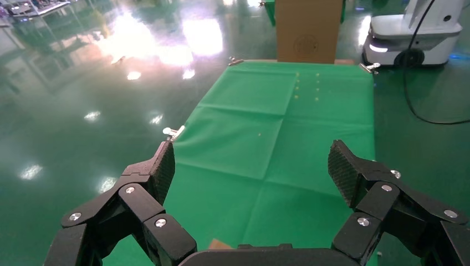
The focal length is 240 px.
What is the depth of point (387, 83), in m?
1.658
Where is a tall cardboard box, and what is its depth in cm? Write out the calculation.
Position in the image: (308, 31)
Edges: (276, 31), (338, 31)
Size in pixels = 338 - 276 = 62 px
Real size ≈ 34.2 cm
Depth = focal length * real size / size in pixels = 240 * 34.2 / 62 = 132.4 cm
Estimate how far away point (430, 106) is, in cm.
143.6
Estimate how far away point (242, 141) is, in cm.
68.9
